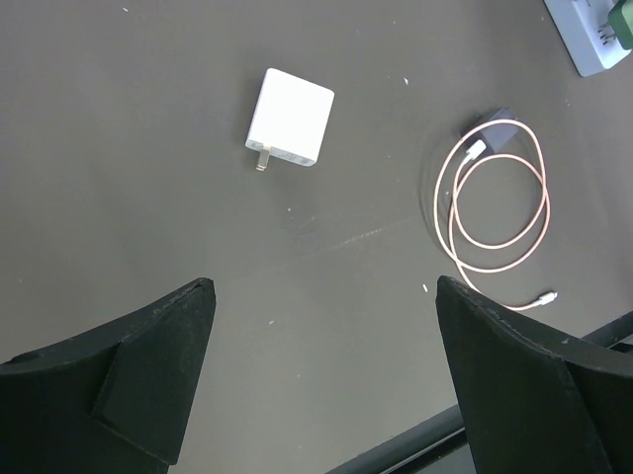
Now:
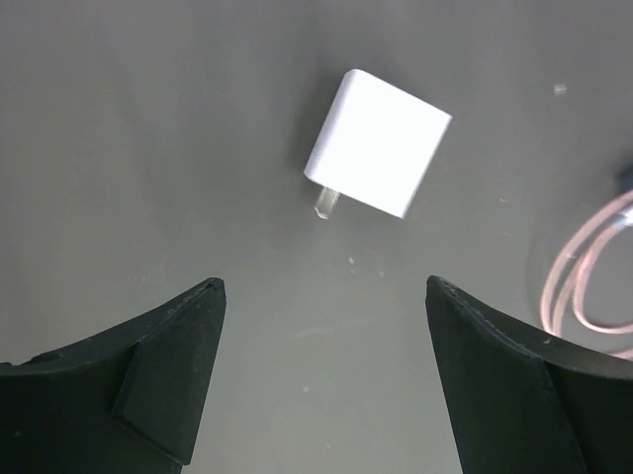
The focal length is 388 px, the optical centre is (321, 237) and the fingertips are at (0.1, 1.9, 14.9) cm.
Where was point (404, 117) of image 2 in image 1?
[304, 94]
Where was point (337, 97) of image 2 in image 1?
[262, 87]
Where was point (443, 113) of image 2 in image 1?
[329, 90]
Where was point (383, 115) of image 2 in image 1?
[291, 94]
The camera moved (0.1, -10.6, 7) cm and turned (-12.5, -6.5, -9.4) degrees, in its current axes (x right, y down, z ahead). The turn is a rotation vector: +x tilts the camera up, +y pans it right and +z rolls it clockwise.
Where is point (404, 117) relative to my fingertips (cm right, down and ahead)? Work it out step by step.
In image 1: (304, 94)
Lens distortion: small
Without the rotation = (304, 94) rotated by (12.5, 6.5, 9.4) degrees = (383, -10)
Parallax in y = -10 − 117 = -127 px
Pixels from centre = -10 − 237 = -247 px
Depth = (focal length × move down − pixels from centre × move ahead) / parallax = (388 × (-10.6) − (-247) × 7) / (-127) = (-4112.8 − (-1729)) / (-127) = -2383.8 / (-127) = 18.8 cm
Right of the camera = (x − centre x) × depth / focal length = (404 − 321) × 18.8 / 388 = 4.0 cm
Down from the camera = (y − centre y) × depth / focal length = (117 − 237) × 18.8 / 388 = -5.8 cm
Offset = (right, down, depth) − fingertips = (4.0, -5.8, 18.8) − (0.1, 1.9, 14.9) = (3.9, -7.7, 3.9) cm
Would closing now pinch that exact spot? no
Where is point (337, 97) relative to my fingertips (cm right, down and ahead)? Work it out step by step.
In image 1: (262, 87)
Lens distortion: small
Without the rotation = (262, 87) rotated by (12.5, 6.5, 9.4) degrees = (338, -24)
Parallax in y = -24 − 97 = -121 px
Pixels from centre = -24 − 237 = -261 px
Depth = (focal length × move down − pixels from centre × move ahead) / parallax = (388 × (-10.6) − (-261) × 7) / (-121) = (-4112.8 − (-1827)) / (-121) = -2285.8 / (-121) = 18.9 cm
Right of the camera = (x − centre x) × depth / focal length = (337 − 321) × 18.9 / 388 = 0.8 cm
Down from the camera = (y − centre y) × depth / focal length = (97 − 237) × 18.9 / 388 = -6.8 cm
Offset = (right, down, depth) − fingertips = (0.8, -6.8, 18.9) − (0.1, 1.9, 14.9) = (0.7, -8.7, 4.0) cm
Would closing now pinch that exact spot? no
